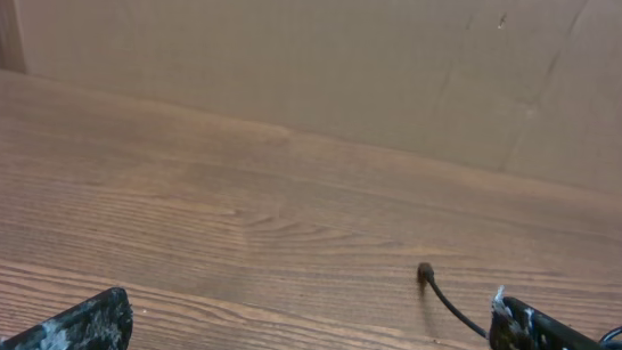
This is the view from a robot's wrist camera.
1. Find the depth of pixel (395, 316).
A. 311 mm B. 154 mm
A.
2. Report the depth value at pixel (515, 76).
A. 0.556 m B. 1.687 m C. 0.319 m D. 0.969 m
A.
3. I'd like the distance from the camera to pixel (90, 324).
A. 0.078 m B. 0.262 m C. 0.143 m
A.
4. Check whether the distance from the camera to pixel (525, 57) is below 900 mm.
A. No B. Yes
B.
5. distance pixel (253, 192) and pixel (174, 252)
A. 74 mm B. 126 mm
B.
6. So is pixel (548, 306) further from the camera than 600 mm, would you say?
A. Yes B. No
B.
